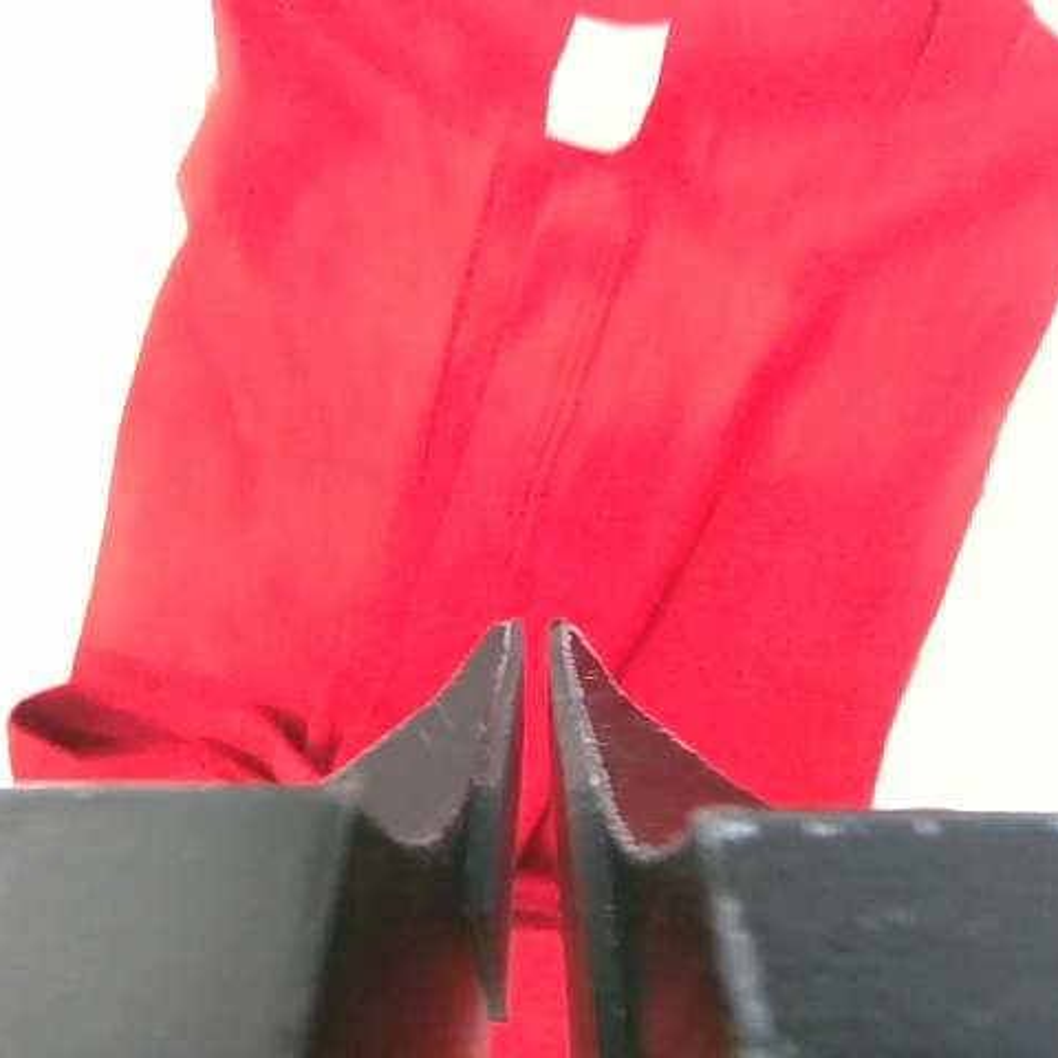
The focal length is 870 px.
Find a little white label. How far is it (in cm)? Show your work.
Position in the image: (607, 71)
Edge pixels: (555, 72), (655, 91)
Apparent size = sqrt((655 - 555)**2 + (91 - 72)**2) = 102 px
Physical size ~ 2.8 cm
Distance = focal length * physical size / apparent size = 870 * 2.8 / 102 = 23.9 cm
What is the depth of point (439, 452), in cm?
23.8
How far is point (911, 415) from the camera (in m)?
0.219
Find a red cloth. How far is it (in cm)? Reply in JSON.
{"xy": [666, 395], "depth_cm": 22.9}
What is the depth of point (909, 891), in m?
0.032
